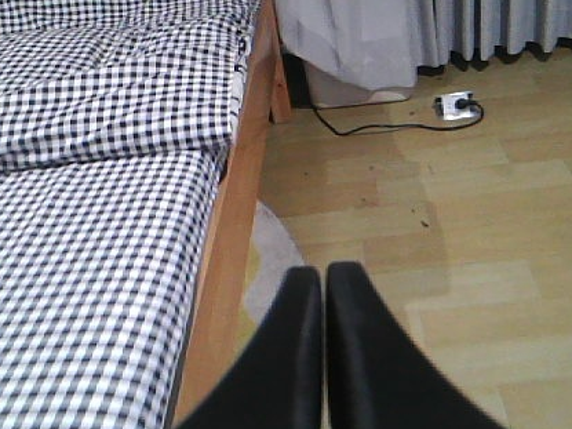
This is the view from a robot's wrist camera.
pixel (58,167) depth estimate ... 112.0 centimetres
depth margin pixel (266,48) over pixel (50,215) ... 79.7 centimetres
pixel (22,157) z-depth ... 112.0 centimetres
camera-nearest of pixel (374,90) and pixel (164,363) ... pixel (164,363)
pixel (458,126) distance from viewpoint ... 197.3 centimetres
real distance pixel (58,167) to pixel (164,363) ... 46.7 centimetres
